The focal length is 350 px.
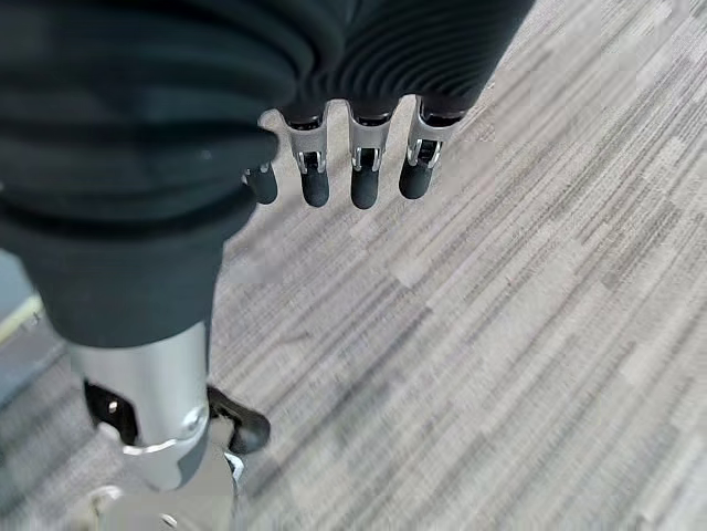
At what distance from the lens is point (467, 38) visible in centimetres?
7.3

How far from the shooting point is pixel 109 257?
4.9 centimetres

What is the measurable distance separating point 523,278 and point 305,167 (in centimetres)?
47.9

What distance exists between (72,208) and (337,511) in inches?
20.12

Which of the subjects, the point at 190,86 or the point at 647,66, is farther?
the point at 647,66

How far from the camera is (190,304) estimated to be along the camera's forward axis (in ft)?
0.205

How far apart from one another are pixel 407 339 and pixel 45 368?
48.1 centimetres

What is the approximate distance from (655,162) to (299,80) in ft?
2.479

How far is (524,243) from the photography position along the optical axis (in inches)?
21.31

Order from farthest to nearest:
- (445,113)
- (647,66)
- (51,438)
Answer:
(647,66) → (51,438) → (445,113)

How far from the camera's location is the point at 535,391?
0.494 meters

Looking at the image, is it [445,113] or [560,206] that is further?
[560,206]

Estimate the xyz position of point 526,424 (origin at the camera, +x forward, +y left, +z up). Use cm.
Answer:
(48.4, -26.4, -19.7)

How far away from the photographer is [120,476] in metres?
0.439

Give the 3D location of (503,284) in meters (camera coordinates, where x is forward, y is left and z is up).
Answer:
(0.526, -0.252, -0.005)

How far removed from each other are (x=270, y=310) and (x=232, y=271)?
0.263 feet

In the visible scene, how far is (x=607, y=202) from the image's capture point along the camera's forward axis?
1.828ft

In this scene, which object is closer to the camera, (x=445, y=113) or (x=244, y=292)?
(x=445, y=113)

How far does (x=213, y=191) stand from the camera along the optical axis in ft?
0.178

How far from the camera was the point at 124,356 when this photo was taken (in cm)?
6.2

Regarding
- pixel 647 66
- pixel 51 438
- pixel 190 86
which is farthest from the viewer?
pixel 647 66

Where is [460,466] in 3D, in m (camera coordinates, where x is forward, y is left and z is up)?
(0.471, -0.167, -0.249)

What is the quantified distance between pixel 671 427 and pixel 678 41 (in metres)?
0.691
